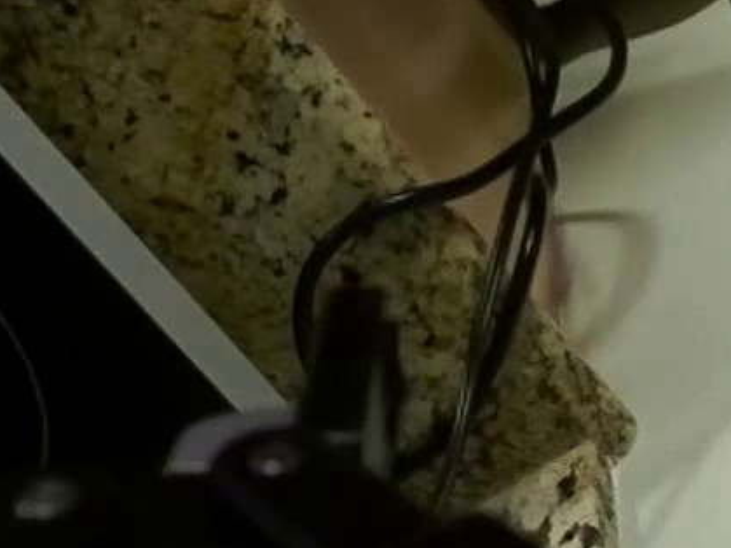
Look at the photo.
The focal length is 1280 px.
How far back from the lens is the point at 606,98?
972 millimeters
Give me the range from the camera to the point at 349,384.
132 millimeters
For this image, is the camera closer to the point at 566,264 or not, when compared with the point at 541,384?
no
Would you say the point at 728,391 is behind the point at 594,245, depth-wise, from the camera's view?
no
the depth at the point at 555,386?
573 millimeters
How long would a straight line from the point at 555,386 to the point at 606,98 be?
451 millimeters
